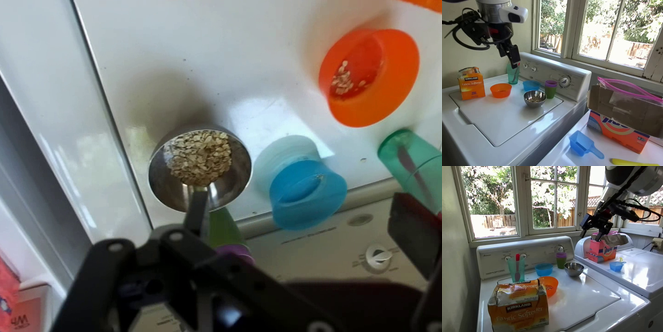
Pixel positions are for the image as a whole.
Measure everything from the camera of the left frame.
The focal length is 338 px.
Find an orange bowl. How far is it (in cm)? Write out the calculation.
Pixel: (390, 87)
Endpoints: (351, 31), (390, 114)
Size in the image = √((390 - 351)² + (114 - 31)²) = 92 px
True size ≈ 11.4 cm
Depth = focal length × true size / size in the image = 338 × 11.4 / 92 = 41.9 cm
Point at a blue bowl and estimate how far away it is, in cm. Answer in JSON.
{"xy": [308, 198], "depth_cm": 54.2}
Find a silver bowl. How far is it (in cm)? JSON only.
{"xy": [238, 168], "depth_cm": 41.7}
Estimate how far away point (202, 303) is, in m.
0.097
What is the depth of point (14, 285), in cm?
47.6
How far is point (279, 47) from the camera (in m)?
0.388
